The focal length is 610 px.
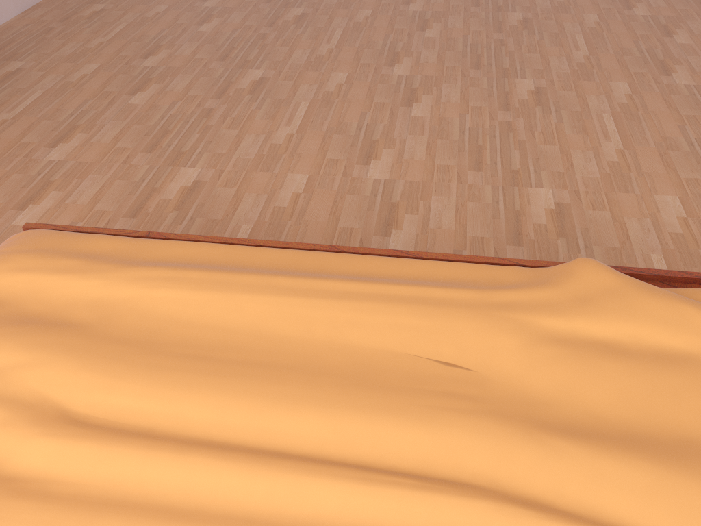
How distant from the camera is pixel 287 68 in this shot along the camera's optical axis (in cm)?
264

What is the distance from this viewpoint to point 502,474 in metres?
0.79

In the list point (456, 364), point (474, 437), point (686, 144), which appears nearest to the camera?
point (474, 437)

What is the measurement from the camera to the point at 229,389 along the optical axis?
0.89m

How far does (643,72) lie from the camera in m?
2.50

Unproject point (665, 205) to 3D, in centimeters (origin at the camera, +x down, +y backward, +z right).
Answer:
(-17, -179, 93)

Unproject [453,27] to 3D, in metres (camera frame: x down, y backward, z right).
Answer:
(-1.15, -2.96, 0.50)

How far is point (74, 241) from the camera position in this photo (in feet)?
4.01

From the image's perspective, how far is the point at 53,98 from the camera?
2.48 meters

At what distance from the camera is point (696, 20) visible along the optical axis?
2.94 meters

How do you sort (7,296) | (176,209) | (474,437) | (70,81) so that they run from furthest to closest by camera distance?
(70,81) > (176,209) > (7,296) > (474,437)

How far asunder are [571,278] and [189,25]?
2659mm

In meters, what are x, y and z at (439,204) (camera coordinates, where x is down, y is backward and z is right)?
(-0.18, -1.83, 0.27)

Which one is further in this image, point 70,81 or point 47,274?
point 70,81

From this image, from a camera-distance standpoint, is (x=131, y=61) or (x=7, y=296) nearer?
(x=7, y=296)

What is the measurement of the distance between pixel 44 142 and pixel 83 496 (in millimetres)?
1781

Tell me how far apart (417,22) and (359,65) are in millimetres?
589

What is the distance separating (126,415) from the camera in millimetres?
875

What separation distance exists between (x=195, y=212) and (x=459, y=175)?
0.83 meters

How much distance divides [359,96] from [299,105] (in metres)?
0.24

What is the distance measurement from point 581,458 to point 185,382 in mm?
563

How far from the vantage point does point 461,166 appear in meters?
1.99

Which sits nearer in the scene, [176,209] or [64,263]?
[64,263]
